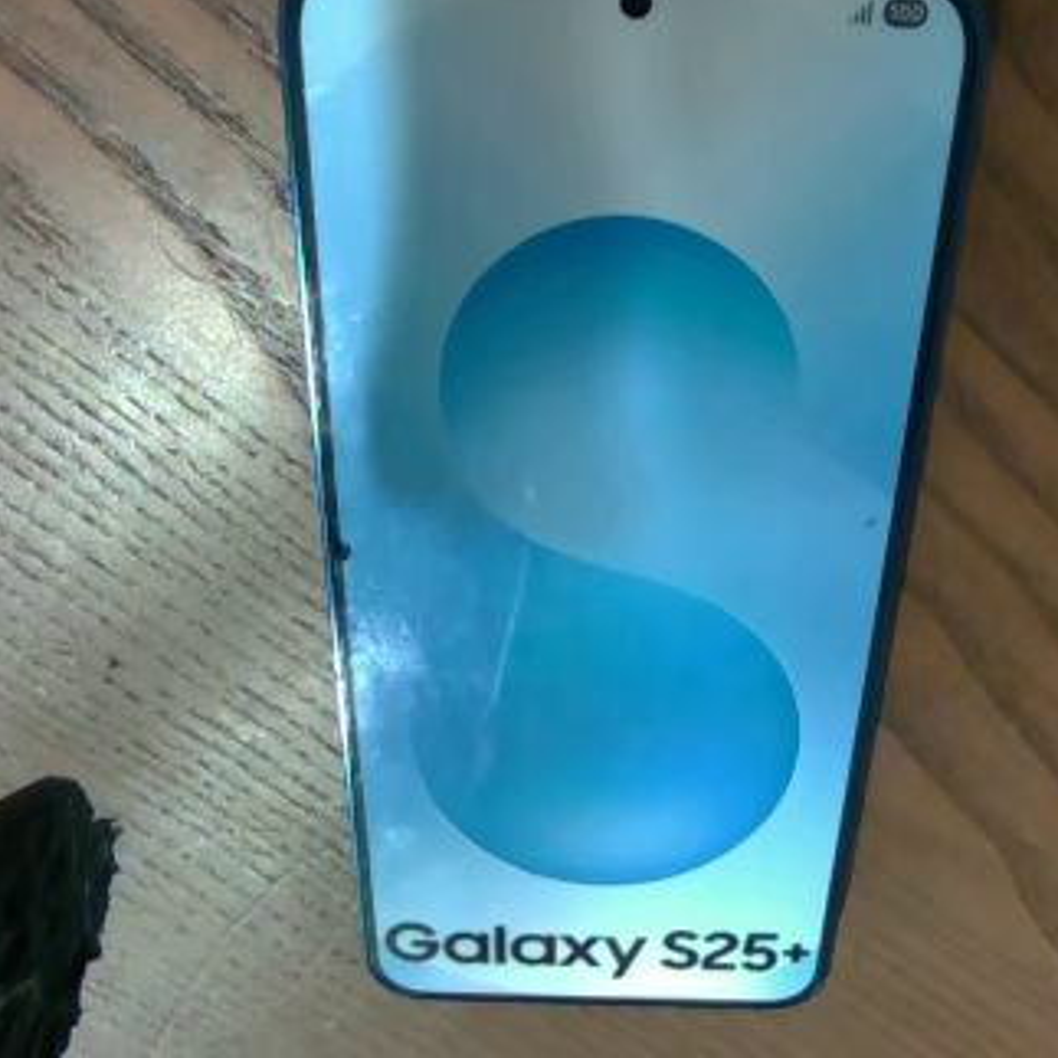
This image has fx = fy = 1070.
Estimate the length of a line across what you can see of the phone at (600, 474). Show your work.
Physical span ≈ 7.5 cm
Edges: (320, 463), (916, 487)
Apparent span = sqrt((916 - 320)^2 + (487 - 463)^2) = 596 px
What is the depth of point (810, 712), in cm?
14.9
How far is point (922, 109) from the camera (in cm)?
11.5
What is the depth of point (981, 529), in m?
0.148
